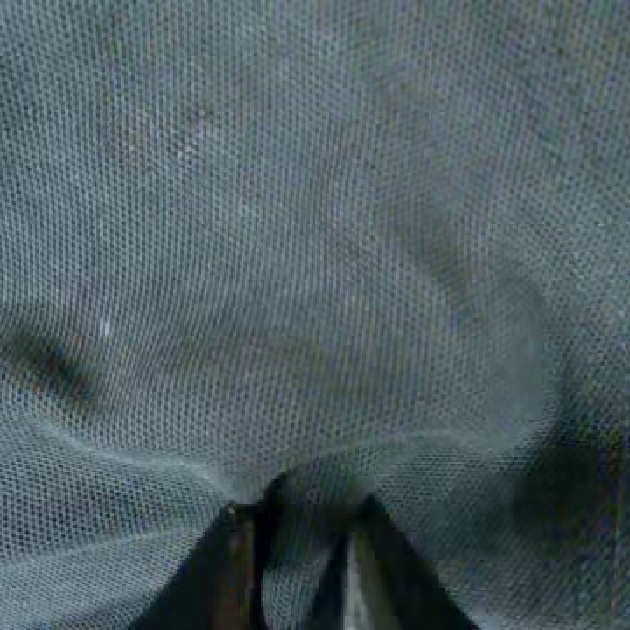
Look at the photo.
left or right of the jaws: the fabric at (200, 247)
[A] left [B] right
[A] left
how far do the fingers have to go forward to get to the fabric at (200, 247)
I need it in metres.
0.009 m.
